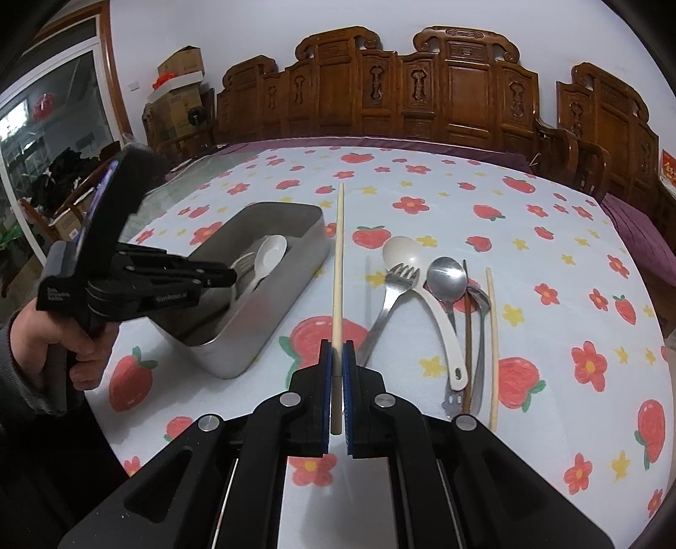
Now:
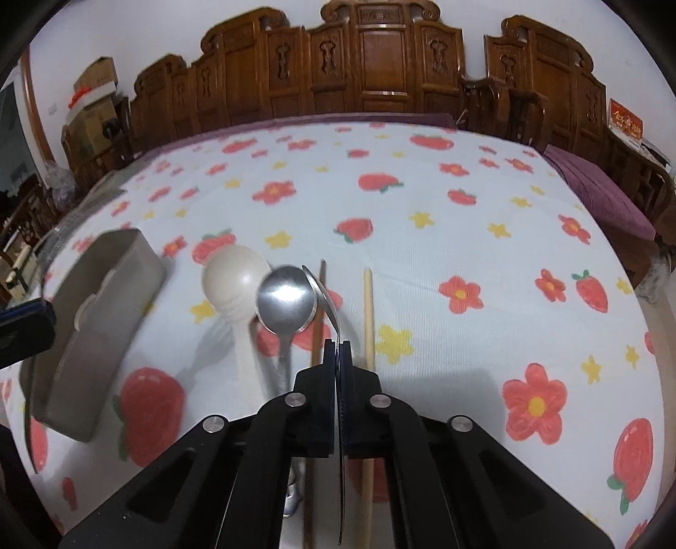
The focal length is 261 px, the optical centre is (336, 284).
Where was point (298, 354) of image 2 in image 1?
[458, 314]
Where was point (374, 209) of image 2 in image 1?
[489, 231]
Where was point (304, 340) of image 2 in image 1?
[460, 306]
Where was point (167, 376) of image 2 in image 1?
[349, 322]
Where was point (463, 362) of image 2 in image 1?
[550, 331]
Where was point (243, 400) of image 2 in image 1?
[423, 340]
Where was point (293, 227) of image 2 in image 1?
[435, 234]
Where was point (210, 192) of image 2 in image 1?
[348, 193]
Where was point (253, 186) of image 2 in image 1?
[389, 196]
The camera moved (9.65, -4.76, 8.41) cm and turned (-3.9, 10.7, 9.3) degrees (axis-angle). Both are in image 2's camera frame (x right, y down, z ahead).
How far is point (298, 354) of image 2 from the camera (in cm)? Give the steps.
Match in image 1: (458, 314)
Lens distortion: too large to triangulate
Depth by eye ≈ 16.0 cm
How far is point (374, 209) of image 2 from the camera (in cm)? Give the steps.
Match in image 1: (489, 231)
Lens distortion: too large to triangulate
Depth by eye ≈ 25.3 cm
